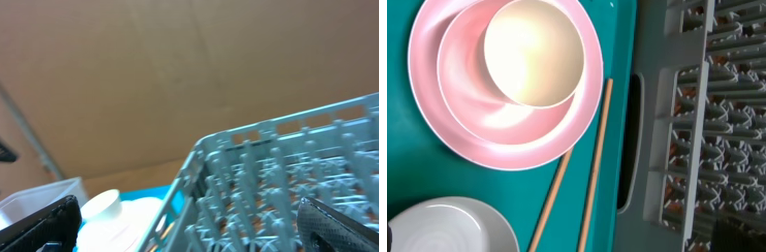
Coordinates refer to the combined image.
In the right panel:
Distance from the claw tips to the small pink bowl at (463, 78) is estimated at 0.205 meters.
